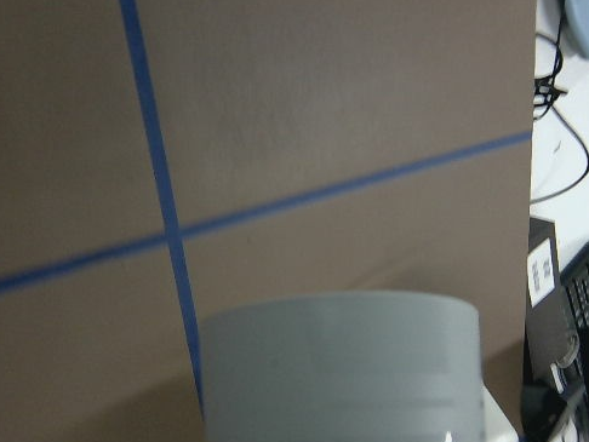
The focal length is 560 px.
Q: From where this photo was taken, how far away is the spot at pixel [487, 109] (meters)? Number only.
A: 0.538
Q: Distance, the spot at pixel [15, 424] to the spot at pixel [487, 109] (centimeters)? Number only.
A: 47.1
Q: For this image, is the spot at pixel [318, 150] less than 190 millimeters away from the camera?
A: no
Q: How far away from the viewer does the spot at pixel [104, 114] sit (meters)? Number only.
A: 0.345
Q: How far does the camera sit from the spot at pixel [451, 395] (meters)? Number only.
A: 0.115
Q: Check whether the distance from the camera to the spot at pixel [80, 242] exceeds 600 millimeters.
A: no
